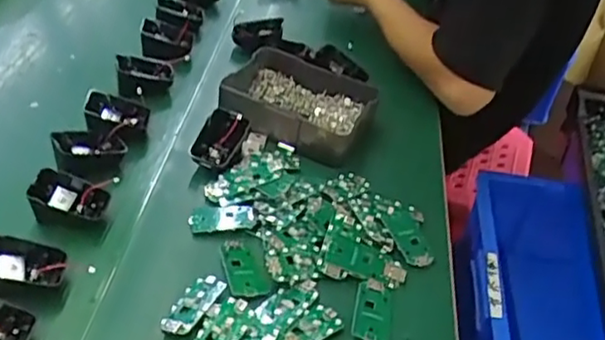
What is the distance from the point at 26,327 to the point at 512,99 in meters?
0.673

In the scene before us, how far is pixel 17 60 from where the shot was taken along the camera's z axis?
79.3 cm

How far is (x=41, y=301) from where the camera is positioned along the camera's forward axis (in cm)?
52.0

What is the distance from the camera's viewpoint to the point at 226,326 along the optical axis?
0.483 metres

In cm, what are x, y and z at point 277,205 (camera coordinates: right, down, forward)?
(-2.4, 3.4, 59.8)

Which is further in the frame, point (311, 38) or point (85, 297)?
point (311, 38)

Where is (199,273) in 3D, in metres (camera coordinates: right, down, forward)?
(-0.091, 0.091, 0.549)

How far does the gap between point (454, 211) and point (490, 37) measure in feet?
1.317

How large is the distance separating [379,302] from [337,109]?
274 millimetres

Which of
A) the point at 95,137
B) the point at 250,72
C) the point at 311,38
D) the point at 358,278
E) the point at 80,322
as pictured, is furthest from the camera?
the point at 311,38

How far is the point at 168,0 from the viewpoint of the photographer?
90.4 cm

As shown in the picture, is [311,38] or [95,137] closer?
[95,137]

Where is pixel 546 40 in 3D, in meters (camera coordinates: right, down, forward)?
(0.276, -0.146, 0.730)

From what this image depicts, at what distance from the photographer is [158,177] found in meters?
0.662

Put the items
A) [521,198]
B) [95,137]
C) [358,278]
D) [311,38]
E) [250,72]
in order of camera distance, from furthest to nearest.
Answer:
[311,38] → [521,198] → [250,72] → [95,137] → [358,278]

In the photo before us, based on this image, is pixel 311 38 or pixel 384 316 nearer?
pixel 384 316

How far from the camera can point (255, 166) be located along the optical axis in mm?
630

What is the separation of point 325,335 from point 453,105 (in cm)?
41.0

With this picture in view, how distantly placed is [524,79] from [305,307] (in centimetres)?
47.2

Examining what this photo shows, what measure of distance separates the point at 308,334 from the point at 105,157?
0.289 meters

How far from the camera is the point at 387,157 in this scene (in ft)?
2.935

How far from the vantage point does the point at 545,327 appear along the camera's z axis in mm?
944

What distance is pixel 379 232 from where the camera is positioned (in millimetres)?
591
